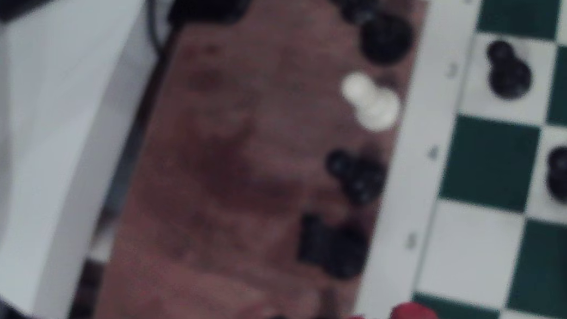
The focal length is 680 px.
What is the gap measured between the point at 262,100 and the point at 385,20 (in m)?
0.075

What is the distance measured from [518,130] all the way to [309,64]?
103mm

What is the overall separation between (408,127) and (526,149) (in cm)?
5.1

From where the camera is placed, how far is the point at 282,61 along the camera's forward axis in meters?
0.316

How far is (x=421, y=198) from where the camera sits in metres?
0.265

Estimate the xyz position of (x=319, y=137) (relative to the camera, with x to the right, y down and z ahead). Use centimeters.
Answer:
(1.6, -0.9, 29.5)

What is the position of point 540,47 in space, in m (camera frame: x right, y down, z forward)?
(0.105, -0.047, 0.257)

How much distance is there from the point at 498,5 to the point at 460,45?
26 millimetres

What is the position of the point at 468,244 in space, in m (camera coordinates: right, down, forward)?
(0.071, 0.033, 0.250)

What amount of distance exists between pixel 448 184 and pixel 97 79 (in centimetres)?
22.0

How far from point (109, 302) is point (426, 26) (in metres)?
0.206

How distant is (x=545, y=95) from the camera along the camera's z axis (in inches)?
9.88

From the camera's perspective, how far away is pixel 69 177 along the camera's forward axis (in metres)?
0.372

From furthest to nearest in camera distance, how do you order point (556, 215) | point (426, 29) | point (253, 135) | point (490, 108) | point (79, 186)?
point (79, 186) → point (253, 135) → point (426, 29) → point (490, 108) → point (556, 215)

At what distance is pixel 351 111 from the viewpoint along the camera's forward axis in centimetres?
29.1

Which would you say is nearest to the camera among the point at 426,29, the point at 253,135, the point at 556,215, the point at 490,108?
the point at 556,215

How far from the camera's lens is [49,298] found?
37.5 centimetres

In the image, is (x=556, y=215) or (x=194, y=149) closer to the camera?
(x=556, y=215)

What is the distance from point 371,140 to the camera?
0.925ft

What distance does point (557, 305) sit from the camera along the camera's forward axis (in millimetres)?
226

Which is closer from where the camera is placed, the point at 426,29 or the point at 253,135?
the point at 426,29

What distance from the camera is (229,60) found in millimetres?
332

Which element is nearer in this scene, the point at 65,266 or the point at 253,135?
the point at 253,135
